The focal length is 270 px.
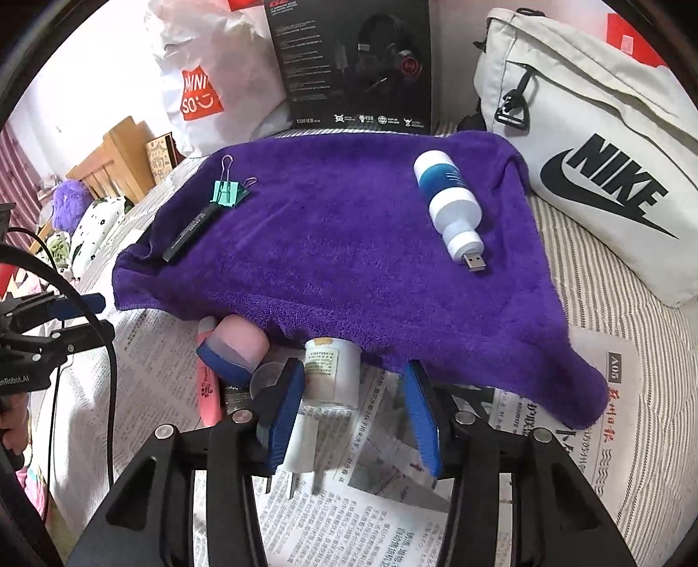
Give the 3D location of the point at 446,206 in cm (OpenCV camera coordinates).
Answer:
(6.4, -5.1, 16.3)

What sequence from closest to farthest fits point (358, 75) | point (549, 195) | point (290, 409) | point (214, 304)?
point (290, 409)
point (214, 304)
point (549, 195)
point (358, 75)

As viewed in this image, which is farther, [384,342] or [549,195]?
[549,195]

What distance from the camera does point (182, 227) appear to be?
24.0 cm

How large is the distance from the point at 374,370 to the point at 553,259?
16.4 centimetres

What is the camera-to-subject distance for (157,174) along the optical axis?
0.656 metres

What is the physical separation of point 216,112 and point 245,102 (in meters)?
0.044

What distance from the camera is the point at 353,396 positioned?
0.117m

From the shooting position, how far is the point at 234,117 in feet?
1.023

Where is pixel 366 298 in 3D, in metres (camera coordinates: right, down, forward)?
(0.011, 0.009, 0.164)

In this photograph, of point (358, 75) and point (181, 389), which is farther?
point (358, 75)

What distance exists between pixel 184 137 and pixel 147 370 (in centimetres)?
39.2

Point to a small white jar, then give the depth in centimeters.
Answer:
[331,376], 11.6 centimeters

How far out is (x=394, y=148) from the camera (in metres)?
0.236

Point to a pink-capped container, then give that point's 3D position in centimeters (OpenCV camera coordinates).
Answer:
[237, 345], at (-5.9, 3.2, 13.1)

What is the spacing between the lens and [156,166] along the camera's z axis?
63.5 cm

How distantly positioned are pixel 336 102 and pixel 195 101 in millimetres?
200

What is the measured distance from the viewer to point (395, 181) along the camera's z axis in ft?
0.764

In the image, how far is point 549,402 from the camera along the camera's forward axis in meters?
0.102
